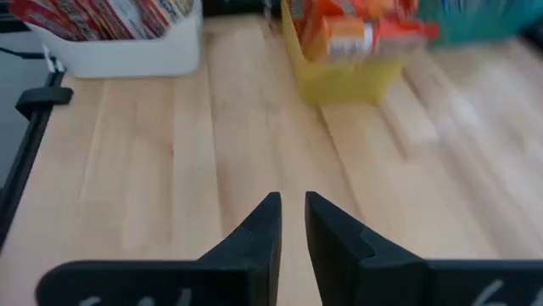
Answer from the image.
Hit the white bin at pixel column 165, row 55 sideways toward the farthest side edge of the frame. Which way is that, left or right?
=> right
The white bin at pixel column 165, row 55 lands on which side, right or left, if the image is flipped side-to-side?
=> right
